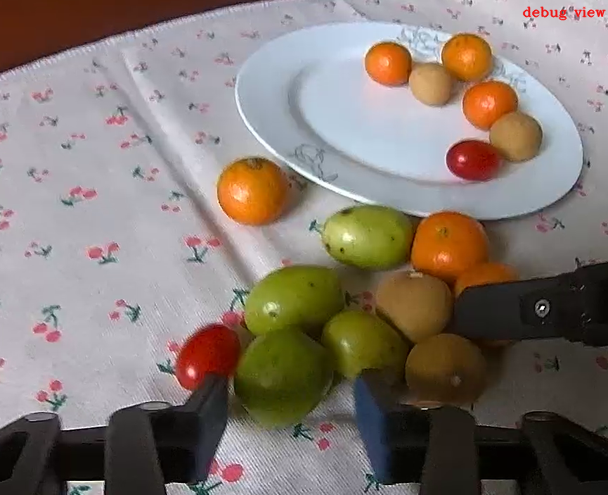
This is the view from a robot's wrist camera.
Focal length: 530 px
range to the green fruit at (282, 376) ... 0.156m
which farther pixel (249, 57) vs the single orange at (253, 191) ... Pixel (249, 57)
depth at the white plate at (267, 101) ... 0.281m
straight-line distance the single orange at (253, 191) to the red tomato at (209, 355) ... 0.078m
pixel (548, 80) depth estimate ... 0.357m
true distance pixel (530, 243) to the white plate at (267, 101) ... 0.157m
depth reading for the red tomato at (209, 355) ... 0.170m
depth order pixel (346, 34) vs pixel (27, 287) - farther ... Pixel (346, 34)
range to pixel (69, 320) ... 0.192m
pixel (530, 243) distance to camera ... 0.233m
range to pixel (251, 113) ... 0.265m
